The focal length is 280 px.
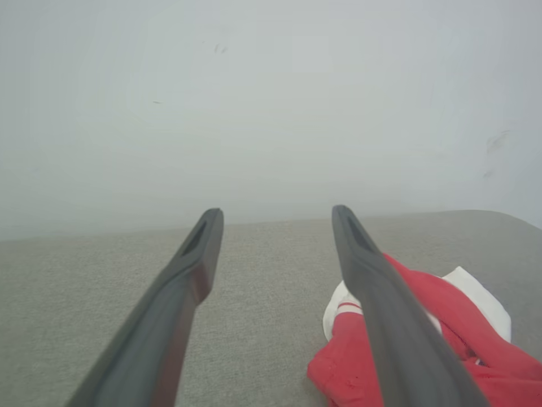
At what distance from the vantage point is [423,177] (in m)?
0.684

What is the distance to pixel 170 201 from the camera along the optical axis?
56.5 cm

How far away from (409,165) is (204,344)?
609 mm

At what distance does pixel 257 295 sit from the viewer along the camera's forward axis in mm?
302

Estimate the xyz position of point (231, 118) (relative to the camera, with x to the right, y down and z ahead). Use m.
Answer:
(-0.074, -0.159, 0.516)

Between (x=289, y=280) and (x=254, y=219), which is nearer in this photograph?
(x=289, y=280)

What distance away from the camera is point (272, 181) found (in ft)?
1.946

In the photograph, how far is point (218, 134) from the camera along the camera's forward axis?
1.723 ft

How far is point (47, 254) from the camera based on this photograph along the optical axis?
1.183 feet

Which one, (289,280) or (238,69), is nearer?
(289,280)

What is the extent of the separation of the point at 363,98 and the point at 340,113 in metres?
0.058

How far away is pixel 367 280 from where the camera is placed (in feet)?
0.239

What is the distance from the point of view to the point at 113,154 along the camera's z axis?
0.503 meters

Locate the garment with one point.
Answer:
(456, 345)

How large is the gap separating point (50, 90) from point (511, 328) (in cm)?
70.3

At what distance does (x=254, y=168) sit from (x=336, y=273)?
0.988 feet

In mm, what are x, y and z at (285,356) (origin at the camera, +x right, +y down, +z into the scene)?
(12, 133, 244)

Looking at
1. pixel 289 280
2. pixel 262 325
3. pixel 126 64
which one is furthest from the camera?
pixel 126 64
